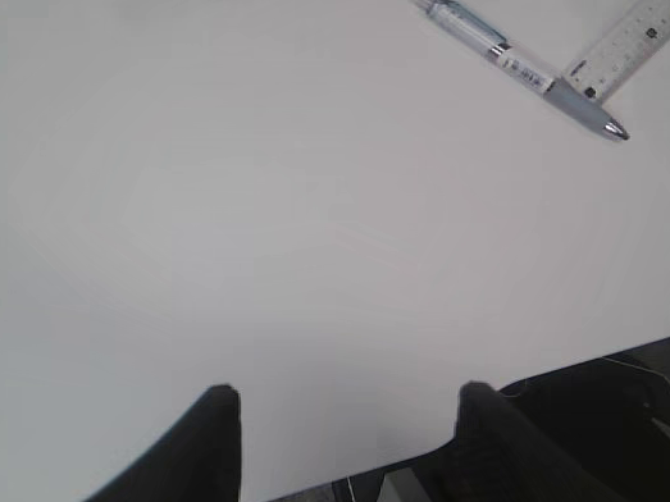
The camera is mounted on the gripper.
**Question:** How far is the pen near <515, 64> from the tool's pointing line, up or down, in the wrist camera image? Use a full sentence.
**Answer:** In gripper coordinates, the vertical delta from the gripper's pointing axis to the pen near <515, 64> is 4.9cm up.

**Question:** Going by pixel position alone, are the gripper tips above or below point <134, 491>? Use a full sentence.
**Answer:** The gripper tips appear above point <134, 491> in the 2D image.

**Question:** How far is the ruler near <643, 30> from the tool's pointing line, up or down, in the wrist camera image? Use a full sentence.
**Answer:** In gripper coordinates, the vertical delta from the gripper's pointing axis to the ruler near <643, 30> is 6.7cm up.

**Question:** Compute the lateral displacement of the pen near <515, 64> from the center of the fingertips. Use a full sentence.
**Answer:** For the fingers to line up with the pen near <515, 64>, the hand should shift 9.9cm to the right.

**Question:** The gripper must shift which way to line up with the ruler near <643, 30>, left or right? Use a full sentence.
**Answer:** Horizontally, the ruler near <643, 30> is offset from the gripper to the right.

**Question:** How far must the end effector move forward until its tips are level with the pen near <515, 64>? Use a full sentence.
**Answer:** The forward distance from the fingertips along the tool axis to the pen near <515, 64> is 28.2cm.

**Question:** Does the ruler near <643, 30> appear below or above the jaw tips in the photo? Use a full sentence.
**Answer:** The ruler near <643, 30> appears above the jaw tips in the photo.

